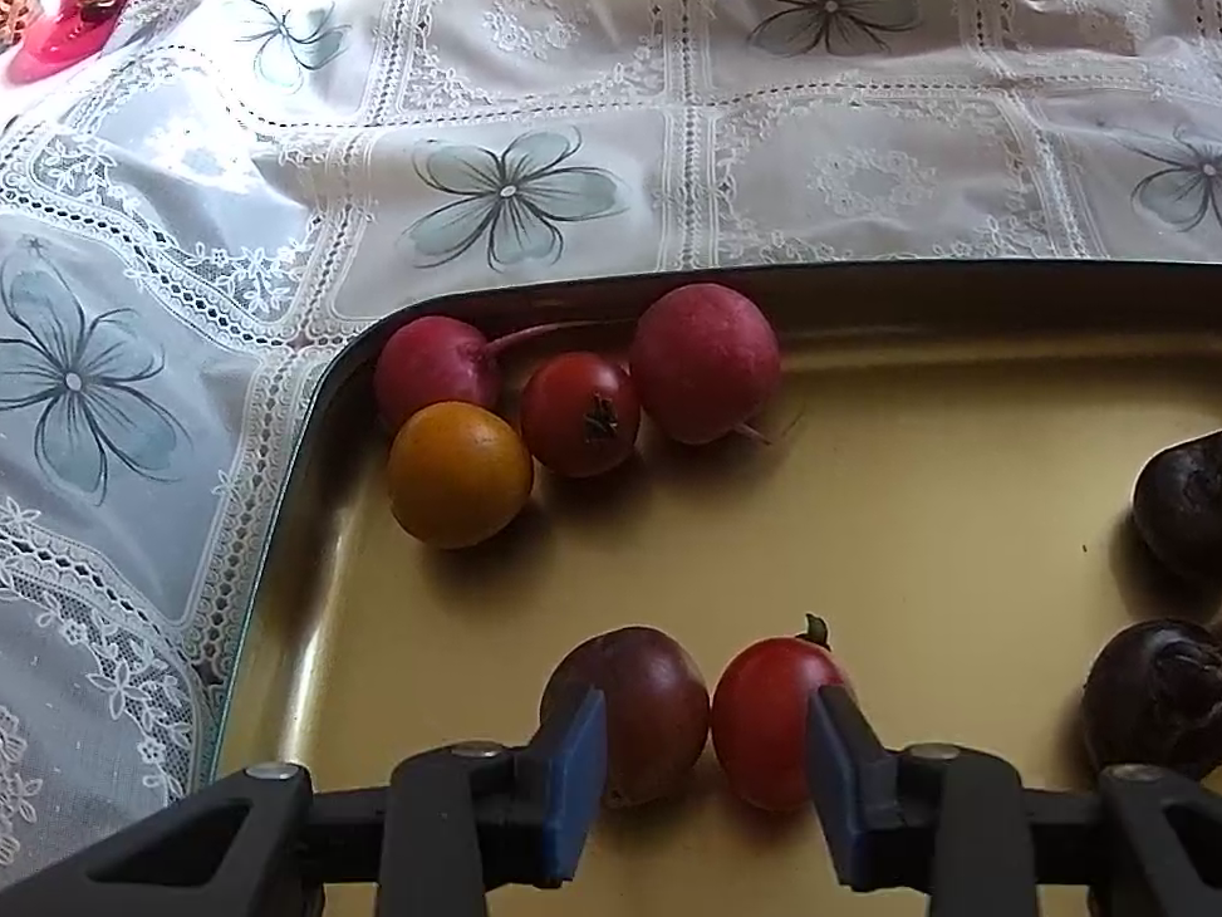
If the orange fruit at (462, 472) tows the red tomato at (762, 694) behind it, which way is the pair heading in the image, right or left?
left
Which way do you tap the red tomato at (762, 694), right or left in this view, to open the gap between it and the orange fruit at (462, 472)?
right
